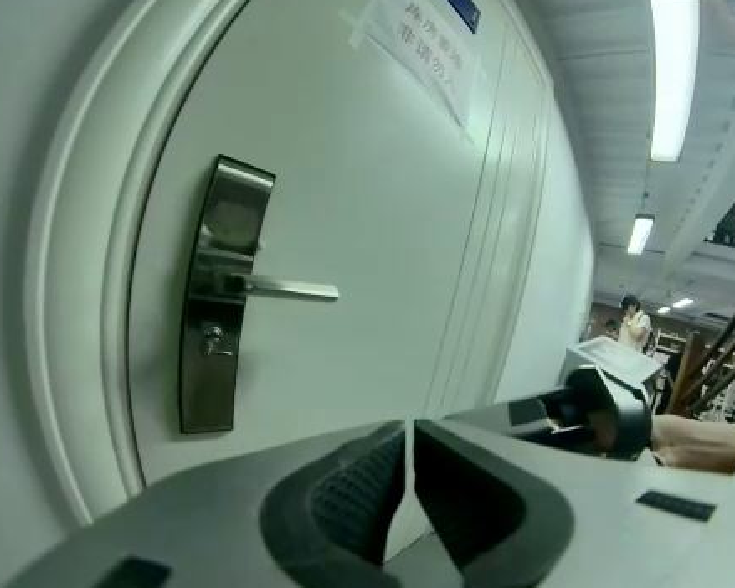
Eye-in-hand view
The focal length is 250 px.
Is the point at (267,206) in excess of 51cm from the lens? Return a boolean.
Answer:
false
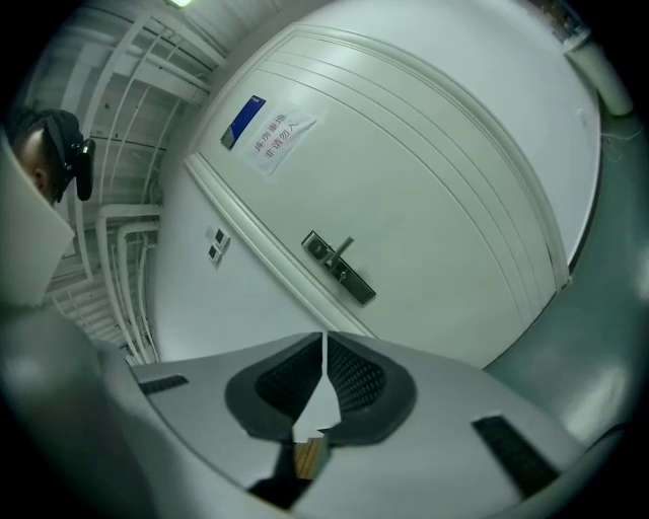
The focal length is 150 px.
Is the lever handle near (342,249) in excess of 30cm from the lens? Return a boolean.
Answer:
true
